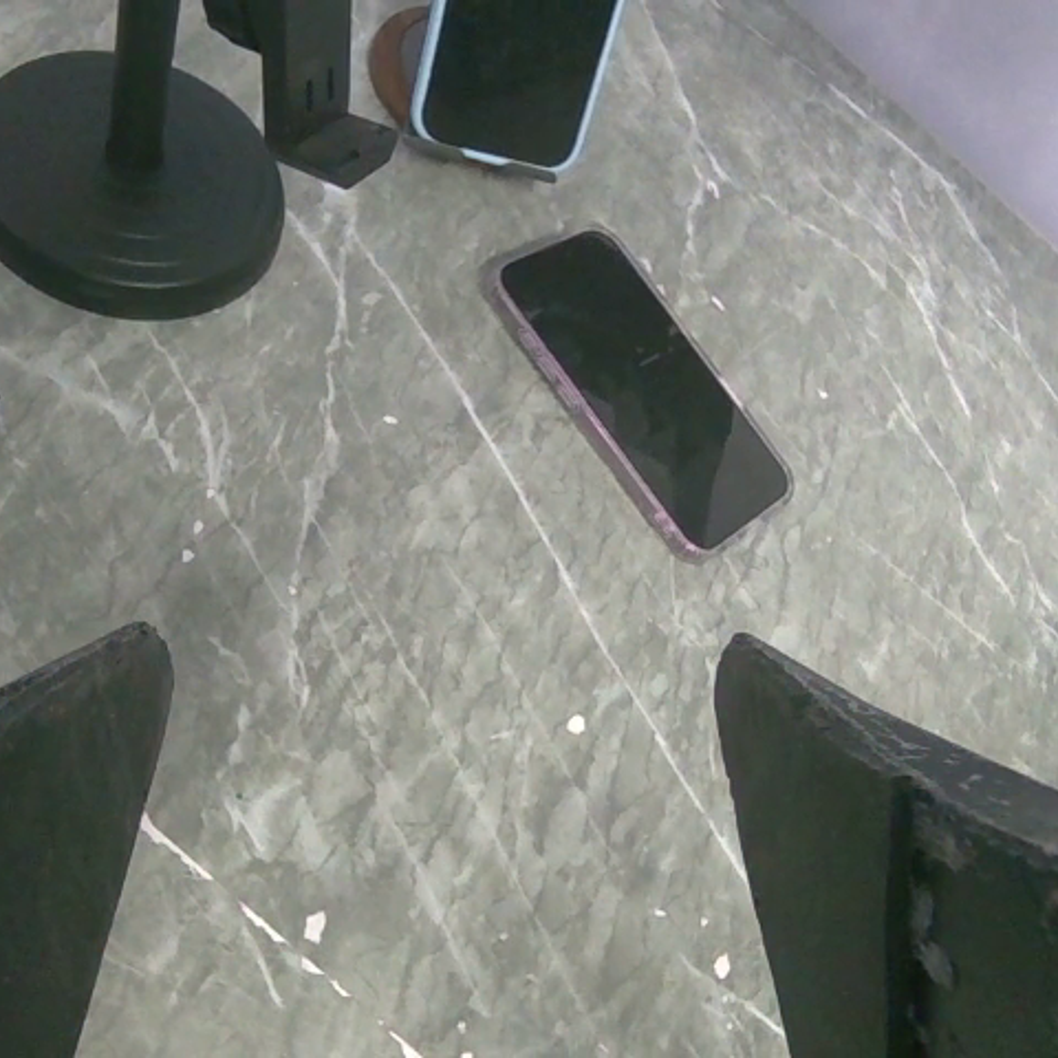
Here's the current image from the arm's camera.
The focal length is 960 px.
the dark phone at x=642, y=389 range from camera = 40.0 centimetres
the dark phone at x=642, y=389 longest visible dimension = 14.7 centimetres
